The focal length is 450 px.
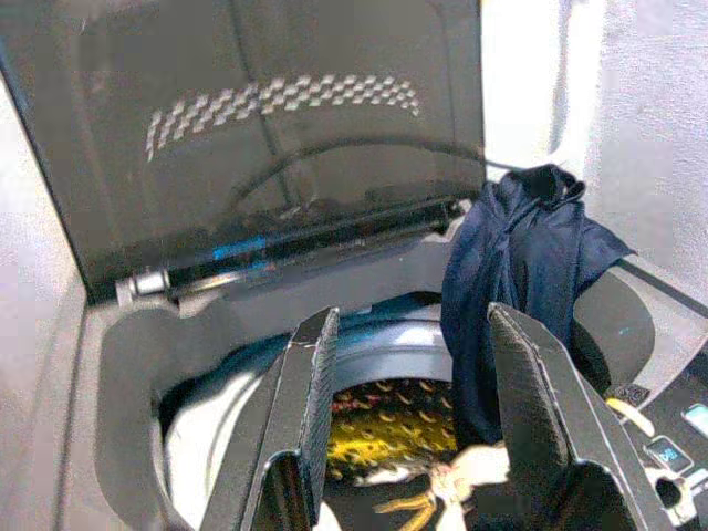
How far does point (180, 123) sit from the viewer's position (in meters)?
0.387

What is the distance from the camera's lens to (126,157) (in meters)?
0.378

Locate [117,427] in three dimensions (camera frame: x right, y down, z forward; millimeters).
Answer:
(-150, 108, 288)

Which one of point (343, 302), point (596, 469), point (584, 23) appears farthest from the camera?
point (584, 23)

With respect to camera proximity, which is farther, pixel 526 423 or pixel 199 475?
pixel 199 475

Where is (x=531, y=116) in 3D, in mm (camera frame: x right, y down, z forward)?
(294, -234, 733)

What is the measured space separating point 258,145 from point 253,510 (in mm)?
396

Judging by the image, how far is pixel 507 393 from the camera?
9.4 centimetres

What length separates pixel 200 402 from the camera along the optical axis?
0.453 metres

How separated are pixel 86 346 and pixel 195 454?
14.5 cm

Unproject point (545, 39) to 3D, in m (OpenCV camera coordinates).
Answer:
(0.302, -0.342, 0.694)

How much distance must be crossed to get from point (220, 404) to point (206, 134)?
10.45 inches

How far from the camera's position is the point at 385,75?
0.449 metres

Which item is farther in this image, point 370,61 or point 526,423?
point 370,61

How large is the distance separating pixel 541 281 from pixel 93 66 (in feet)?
1.370

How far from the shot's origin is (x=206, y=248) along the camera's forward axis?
435mm

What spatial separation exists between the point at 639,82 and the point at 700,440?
2.121 feet

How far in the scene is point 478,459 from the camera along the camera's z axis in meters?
0.222

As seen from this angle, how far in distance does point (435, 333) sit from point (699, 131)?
1.606ft

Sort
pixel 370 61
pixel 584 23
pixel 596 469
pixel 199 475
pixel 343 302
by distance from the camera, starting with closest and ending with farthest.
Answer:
pixel 596 469 → pixel 199 475 → pixel 370 61 → pixel 343 302 → pixel 584 23

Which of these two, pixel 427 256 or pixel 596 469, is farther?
pixel 427 256

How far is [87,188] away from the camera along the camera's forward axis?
0.371 meters

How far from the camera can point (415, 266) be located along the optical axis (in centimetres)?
51.0
